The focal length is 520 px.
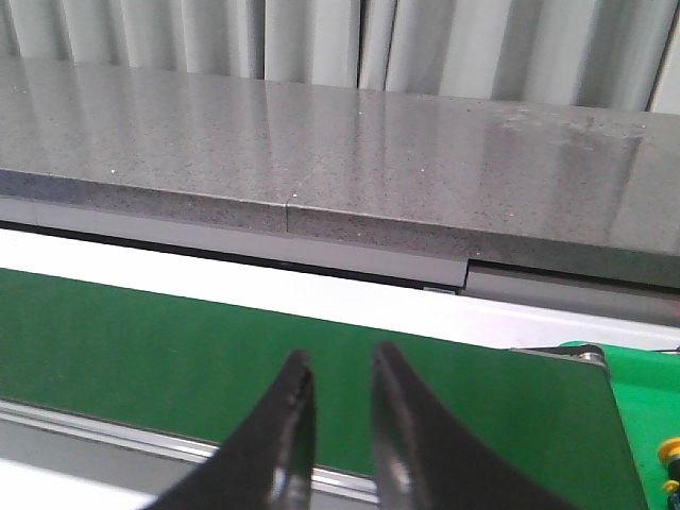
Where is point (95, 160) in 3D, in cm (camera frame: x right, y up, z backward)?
(-33.1, 11.2, -72.2)

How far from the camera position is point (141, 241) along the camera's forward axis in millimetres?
716

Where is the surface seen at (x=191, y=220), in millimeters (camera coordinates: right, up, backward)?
(-184, 28, -666)

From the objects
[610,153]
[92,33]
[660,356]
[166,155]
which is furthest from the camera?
[92,33]

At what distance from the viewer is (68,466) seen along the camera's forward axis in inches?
16.39

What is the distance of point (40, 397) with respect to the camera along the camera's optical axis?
38.7 centimetres

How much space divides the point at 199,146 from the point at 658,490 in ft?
2.257

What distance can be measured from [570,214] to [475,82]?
1.921 ft

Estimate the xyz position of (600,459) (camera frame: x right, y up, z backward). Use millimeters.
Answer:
(177, -146, -355)

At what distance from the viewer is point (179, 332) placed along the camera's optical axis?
45.6 centimetres

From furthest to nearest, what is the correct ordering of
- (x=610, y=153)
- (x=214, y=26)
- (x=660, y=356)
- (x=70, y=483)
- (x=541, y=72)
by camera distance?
1. (x=214, y=26)
2. (x=541, y=72)
3. (x=610, y=153)
4. (x=660, y=356)
5. (x=70, y=483)

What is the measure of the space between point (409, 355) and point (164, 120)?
0.655m

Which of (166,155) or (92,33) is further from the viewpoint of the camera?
(92,33)

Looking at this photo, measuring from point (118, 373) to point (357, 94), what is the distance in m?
0.851

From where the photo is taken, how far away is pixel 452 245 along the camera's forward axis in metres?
0.600

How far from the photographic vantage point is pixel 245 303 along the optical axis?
24.23 inches

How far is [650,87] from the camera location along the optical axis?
105.7cm

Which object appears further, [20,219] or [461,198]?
[20,219]

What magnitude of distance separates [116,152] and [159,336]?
40.3 cm

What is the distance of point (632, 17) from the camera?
3.319 feet

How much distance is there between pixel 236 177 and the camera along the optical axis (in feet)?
2.275

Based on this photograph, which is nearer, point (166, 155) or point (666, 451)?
point (666, 451)

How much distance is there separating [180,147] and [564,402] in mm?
620
